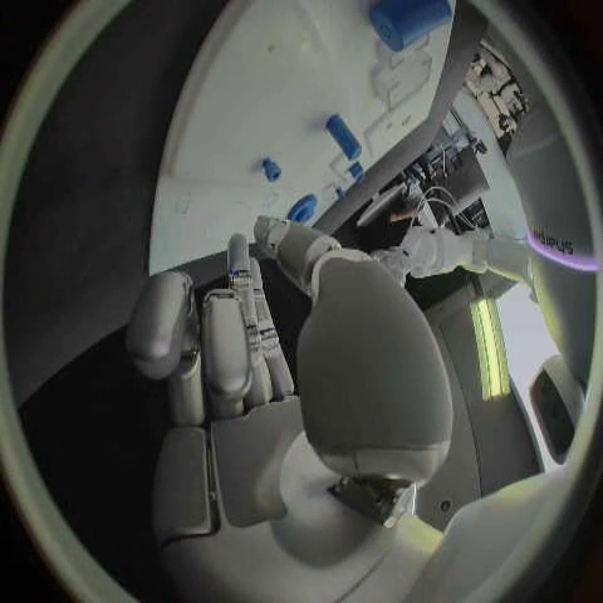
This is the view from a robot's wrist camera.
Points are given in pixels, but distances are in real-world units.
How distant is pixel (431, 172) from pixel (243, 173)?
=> 0.876 metres
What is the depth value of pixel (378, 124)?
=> 0.173 metres
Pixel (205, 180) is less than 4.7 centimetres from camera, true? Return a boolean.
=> false
